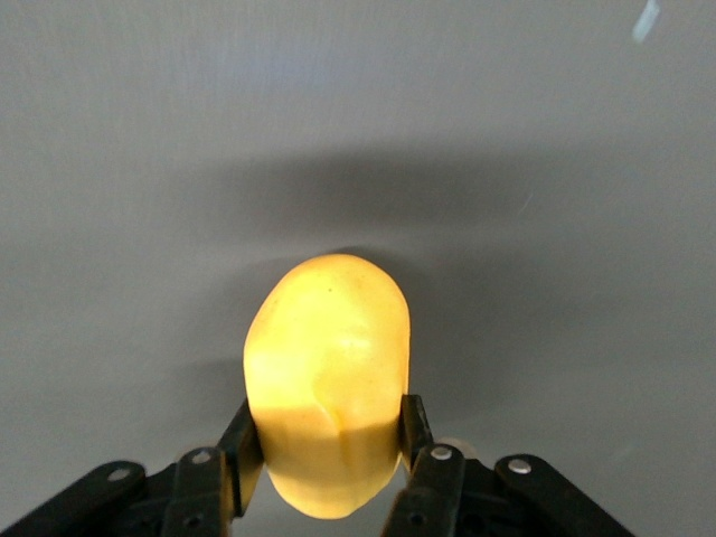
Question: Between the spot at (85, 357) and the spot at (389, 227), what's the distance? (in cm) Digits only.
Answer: 13.6

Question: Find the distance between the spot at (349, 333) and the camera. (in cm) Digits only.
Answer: 13.5

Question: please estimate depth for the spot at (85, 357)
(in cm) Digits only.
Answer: 17.8

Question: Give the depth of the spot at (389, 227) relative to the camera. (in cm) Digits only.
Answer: 16.8

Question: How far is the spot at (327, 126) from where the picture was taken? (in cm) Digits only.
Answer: 15.3

